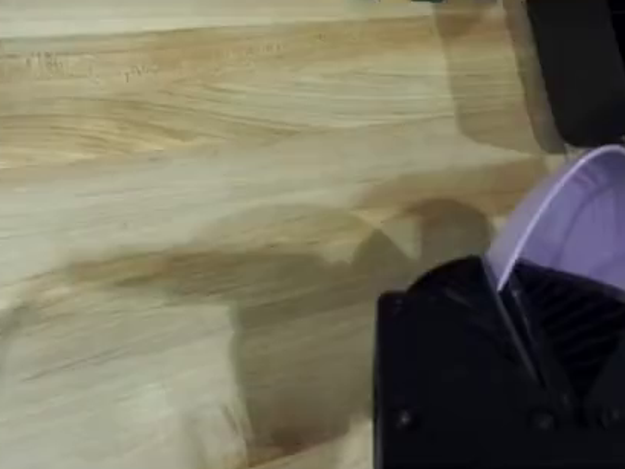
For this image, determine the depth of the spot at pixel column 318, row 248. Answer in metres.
0.421 metres
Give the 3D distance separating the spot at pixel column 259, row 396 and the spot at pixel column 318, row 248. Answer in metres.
0.114 metres
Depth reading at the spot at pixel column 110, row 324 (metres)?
0.383 metres
